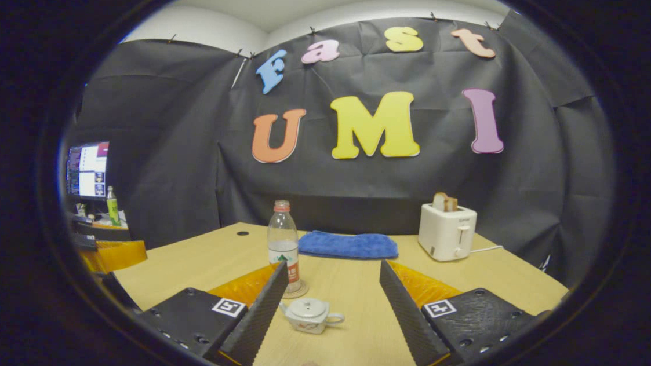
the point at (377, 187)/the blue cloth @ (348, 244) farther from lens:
The point at (377, 187)
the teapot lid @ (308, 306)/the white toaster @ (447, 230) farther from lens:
The white toaster
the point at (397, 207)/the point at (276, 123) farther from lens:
The point at (276, 123)
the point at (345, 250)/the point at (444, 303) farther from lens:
The point at (345, 250)
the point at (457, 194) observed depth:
22 inches
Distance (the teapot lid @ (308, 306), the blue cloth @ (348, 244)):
15 inches
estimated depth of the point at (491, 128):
18 inches
